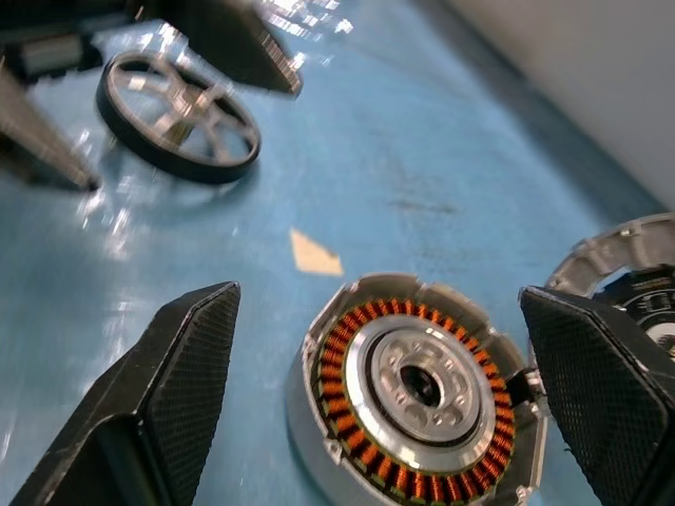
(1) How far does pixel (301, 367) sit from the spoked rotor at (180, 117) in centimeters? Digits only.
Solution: 14.2
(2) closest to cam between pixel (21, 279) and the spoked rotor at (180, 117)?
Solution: pixel (21, 279)
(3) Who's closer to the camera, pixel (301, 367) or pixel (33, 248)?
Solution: pixel (301, 367)
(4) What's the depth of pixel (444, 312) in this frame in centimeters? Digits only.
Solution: 18.3
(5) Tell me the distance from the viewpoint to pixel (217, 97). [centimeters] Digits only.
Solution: 23.9
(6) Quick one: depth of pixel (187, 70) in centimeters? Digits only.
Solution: 23.5
